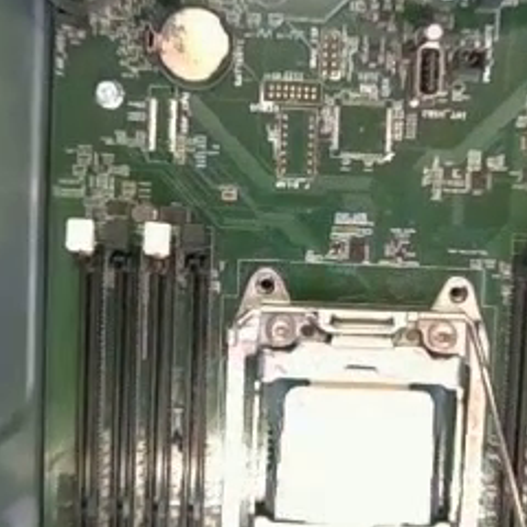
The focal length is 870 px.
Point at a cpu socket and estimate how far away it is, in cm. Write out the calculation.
Pixel: (356, 402)
Endpoints: (225, 440), (482, 454)
Size in pixels = sqrt((482 - 225)**2 + (454 - 440)**2) = 257 px
Real size ~ 7.7 cm
Distance = focal length * real size / size in pixels = 870 * 7.7 / 257 = 26.1 cm
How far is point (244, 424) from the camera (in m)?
0.256
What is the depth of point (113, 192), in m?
0.252
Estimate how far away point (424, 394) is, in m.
0.252
